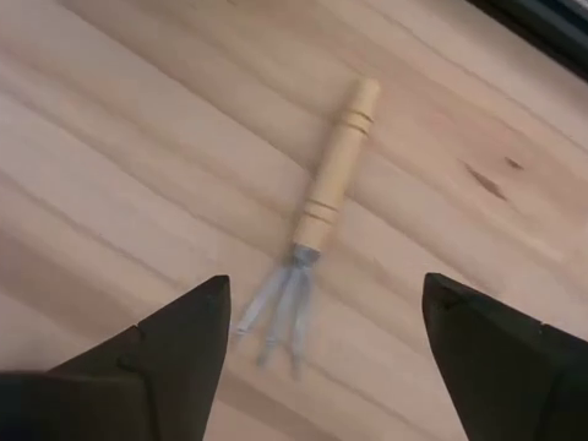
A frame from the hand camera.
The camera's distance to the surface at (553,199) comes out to 233 mm.
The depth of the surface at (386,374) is 223 mm.
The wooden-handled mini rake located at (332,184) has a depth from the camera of 220 mm.
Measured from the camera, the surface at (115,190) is 215 mm away.
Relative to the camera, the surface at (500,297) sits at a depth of 229 mm.
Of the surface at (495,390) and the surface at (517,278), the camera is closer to the surface at (495,390).
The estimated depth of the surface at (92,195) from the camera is 214 mm.
